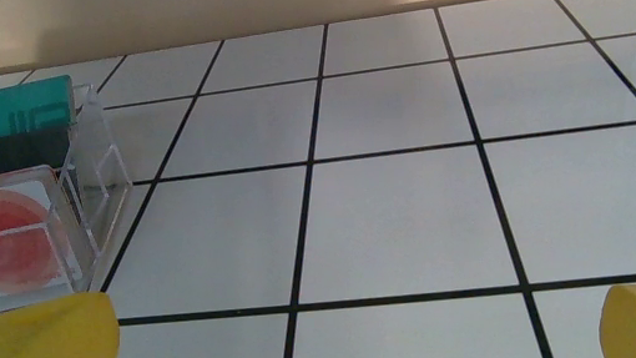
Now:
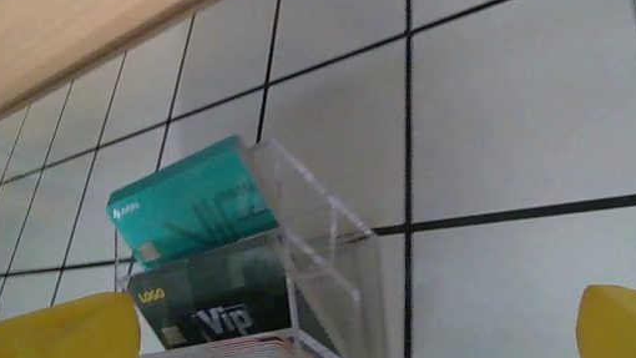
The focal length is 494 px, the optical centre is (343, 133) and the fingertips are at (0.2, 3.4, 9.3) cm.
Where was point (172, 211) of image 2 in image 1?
out of view
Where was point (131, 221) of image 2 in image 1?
out of view
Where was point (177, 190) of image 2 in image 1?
[1, 100]
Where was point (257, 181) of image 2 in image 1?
[70, 103]
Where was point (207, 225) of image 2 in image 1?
[14, 130]
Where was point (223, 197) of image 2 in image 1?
[39, 110]
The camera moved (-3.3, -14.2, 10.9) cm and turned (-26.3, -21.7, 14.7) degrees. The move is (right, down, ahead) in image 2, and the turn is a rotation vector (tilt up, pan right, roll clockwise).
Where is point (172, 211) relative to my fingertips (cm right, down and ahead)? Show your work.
Match in image 1: out of view, so can't triangulate
Depth ≈ 20.4 cm
Right of the camera = (x - centre x) · depth / focal length = (172 - 343) · 20.4 / 494 = -7.1 cm
Down from the camera = (y - centre y) · depth / focal length = (211 - 133) · 20.4 / 494 = 3.2 cm
From the fingertips = (right, down, depth) - fingertips = (-7.1, 3.2, 20.4) - (0.2, 3.4, 9.3) = (-7.3, -0.2, 11.1) cm
Would the fingertips close on that exact spot? no
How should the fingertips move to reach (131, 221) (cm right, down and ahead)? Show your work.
Match in image 1: out of view, so can't triangulate
Depth ≈ 21.6 cm
Right of the camera = (x - centre x) · depth / focal length = (131 - 343) · 21.6 / 494 = -9.3 cm
Down from the camera = (y - centre y) · depth / focal length = (221 - 133) · 21.6 / 494 = 3.8 cm
From the fingertips = (right, down, depth) - fingertips = (-9.3, 3.8, 21.6) - (0.2, 3.4, 9.3) = (-9.5, 0.4, 12.3) cm
Would the fingertips close on that exact spot? no
